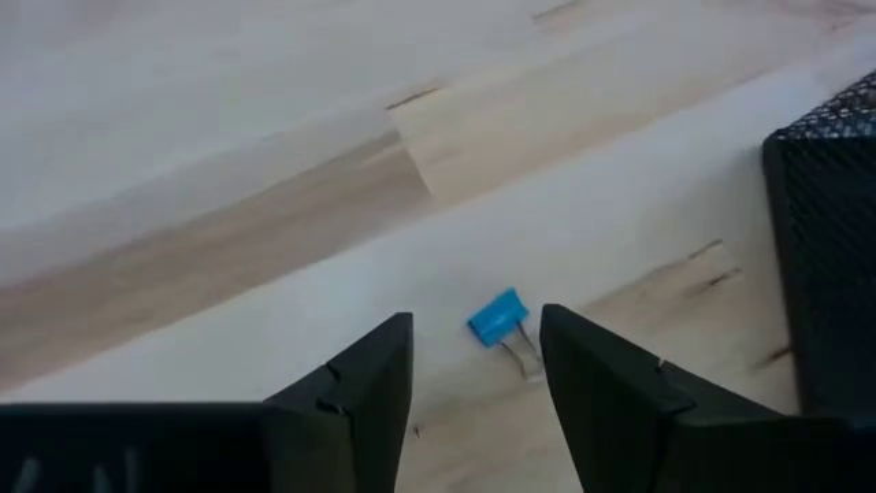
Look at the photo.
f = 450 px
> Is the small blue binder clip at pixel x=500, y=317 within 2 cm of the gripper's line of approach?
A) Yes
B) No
A)
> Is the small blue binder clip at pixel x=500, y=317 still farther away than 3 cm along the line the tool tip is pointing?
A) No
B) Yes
A)
